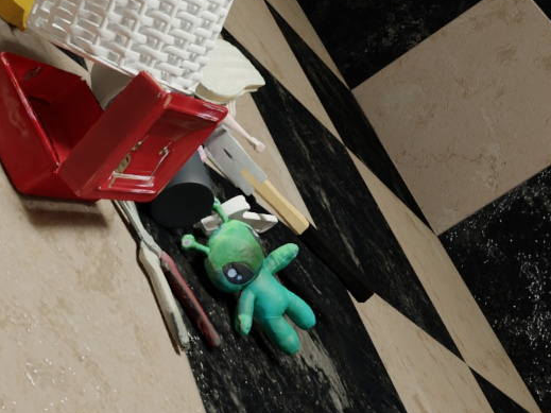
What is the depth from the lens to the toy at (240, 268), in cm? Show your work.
Opposite edges: (213, 207), (298, 335)
Actual size across the line of sight ≈ 17.3 cm
Size in pixels = √((298 - 213)² + (335 - 207)²) = 154 px
Focal length ≈ 970 px
Depth = focal length × actual size / size in pixels = 970 × 17.3 / 154 = 109.0 cm
